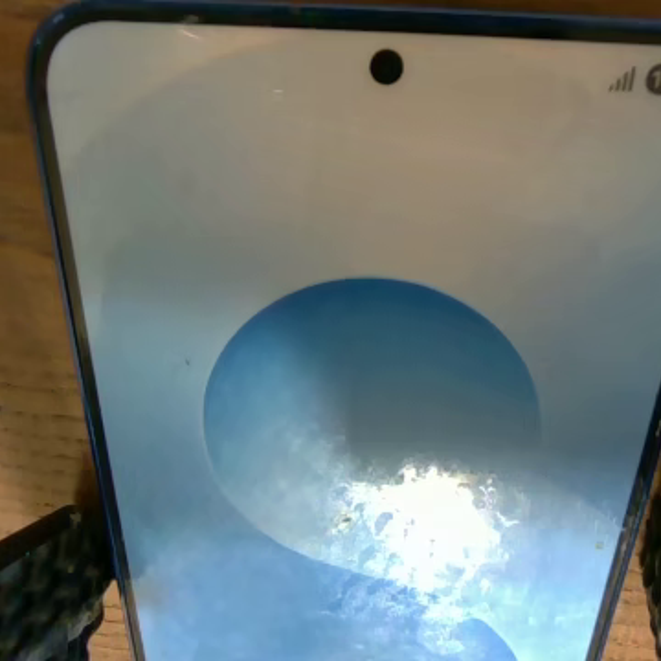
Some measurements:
Input: In the image from the wrist camera, what shift lines the gripper up on the phone near 388,201?
A. 0 centimetres to the right; 6 centimetres up
B. 0 centimetres to the right; 6 centimetres down
Output: A.
